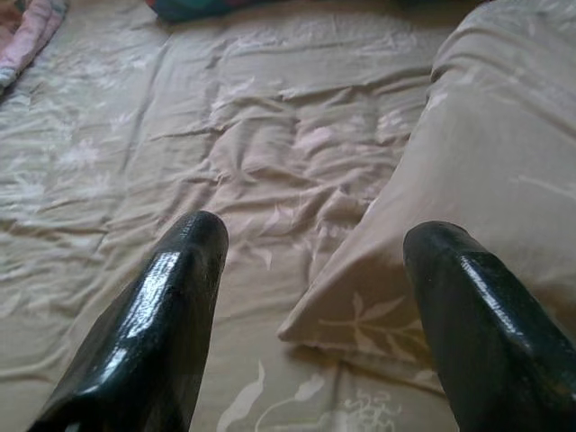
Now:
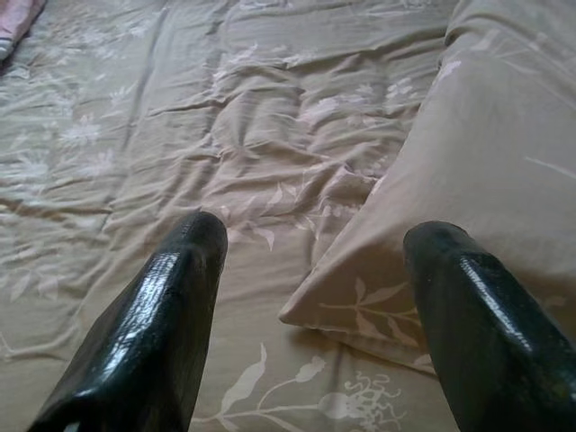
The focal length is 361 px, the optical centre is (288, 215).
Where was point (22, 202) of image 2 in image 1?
[15, 221]
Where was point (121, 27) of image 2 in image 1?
[124, 60]
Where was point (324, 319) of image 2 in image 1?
[323, 336]
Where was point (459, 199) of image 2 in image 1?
[452, 214]
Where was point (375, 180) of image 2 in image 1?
[369, 202]
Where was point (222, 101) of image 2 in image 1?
[220, 128]
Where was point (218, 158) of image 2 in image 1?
[215, 182]
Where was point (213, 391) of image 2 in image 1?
[209, 410]
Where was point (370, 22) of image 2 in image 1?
[361, 60]
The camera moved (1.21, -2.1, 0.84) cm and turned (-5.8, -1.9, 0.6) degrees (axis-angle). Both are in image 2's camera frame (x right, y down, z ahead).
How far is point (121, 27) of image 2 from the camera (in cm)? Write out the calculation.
Match in image 1: (124, 60)
Lens distortion: small
Without the rotation = (124, 60) rotated by (5.8, 1.9, -0.6) degrees = (129, 19)
Parallax in x = 129 - 121 = 8 px, too small to triangulate
Depth by eye ~ 83.7 cm
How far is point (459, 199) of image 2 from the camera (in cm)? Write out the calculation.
Match in image 1: (452, 214)
Lens distortion: small
Without the rotation = (452, 214) rotated by (5.8, 1.9, -0.6) degrees = (467, 175)
Parallax in y = 175 - 199 = -24 px
Pixels from centre = 175 - 215 = -40 px
Depth = (focal length * move down - pixels from centre * move ahead) / parallax = (361 * (-2.1) - (-40) * 0.84) / (-24) = (-758.1 - (-33.6)) / (-24) = -724.5 / (-24) = 30.2 cm
